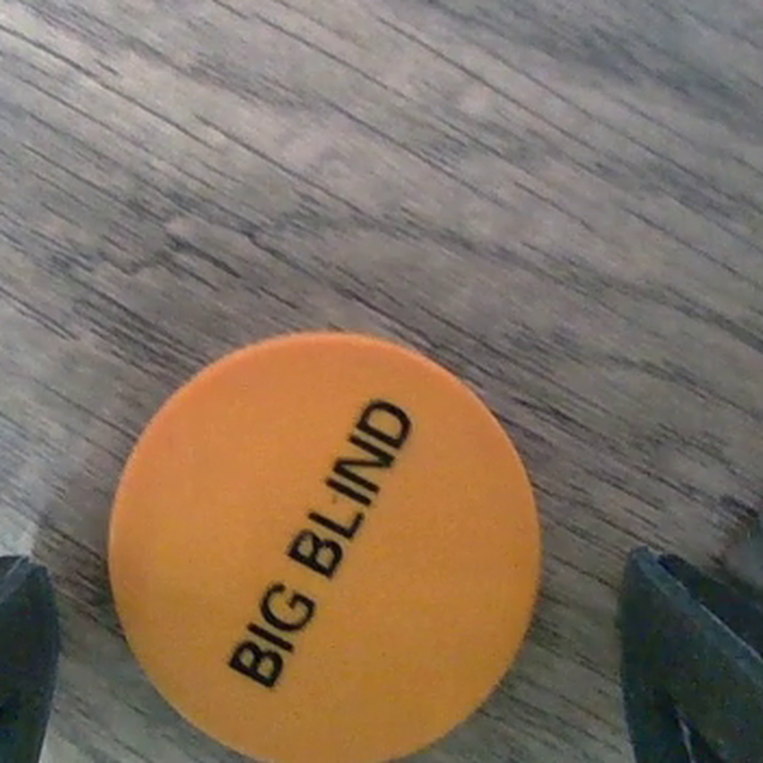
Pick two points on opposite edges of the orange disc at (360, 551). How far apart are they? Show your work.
Physical span ~ 4.8 cm
Opposite edges: (109, 551), (540, 551)
Span in pixels = 540 - 109 = 431 px
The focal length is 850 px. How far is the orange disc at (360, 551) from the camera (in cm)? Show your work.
Depth = focal length * physical span / span in pixels = 850 * 4.8 / 431 = 9.5 cm
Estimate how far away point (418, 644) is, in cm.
9.4
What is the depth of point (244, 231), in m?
0.099
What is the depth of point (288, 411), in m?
0.095
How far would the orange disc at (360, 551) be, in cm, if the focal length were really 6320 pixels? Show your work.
Depth = focal length * physical span / span in pixels = 6320 * 4.8 / 431 = 70.4 cm
